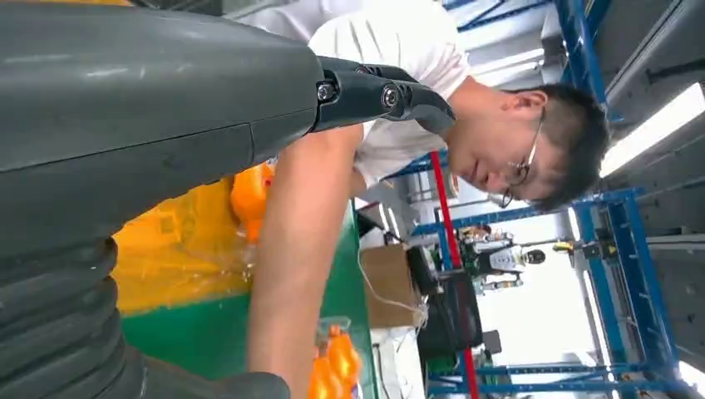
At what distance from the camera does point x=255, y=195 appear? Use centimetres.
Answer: About 48.7 cm.
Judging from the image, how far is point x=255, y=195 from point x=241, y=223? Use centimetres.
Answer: About 5.4 cm.
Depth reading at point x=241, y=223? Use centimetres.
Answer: About 51.2 cm.
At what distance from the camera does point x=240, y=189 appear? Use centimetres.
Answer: About 48.6 cm.
